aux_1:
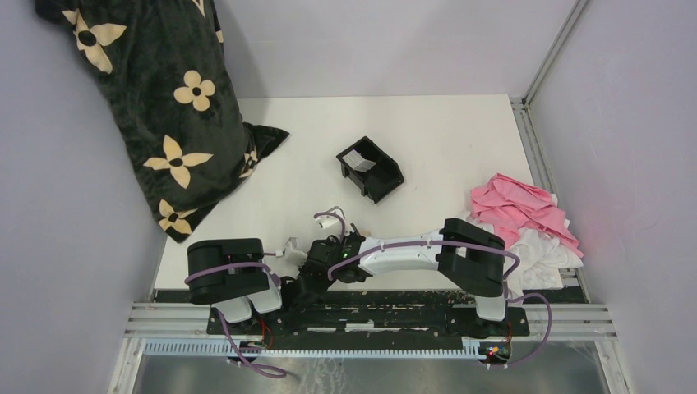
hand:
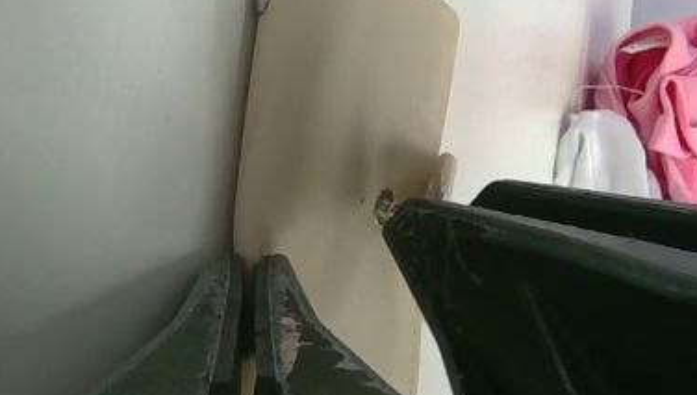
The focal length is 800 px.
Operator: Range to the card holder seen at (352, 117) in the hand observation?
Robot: around 16.6 cm
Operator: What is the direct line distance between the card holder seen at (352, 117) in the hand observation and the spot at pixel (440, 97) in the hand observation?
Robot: around 4.5 cm
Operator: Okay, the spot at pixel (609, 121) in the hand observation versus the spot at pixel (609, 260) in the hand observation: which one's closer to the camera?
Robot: the spot at pixel (609, 260) in the hand observation
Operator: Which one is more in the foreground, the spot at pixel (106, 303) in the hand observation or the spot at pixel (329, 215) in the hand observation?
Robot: the spot at pixel (106, 303) in the hand observation
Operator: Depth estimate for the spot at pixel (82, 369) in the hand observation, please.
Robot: around 11.7 cm
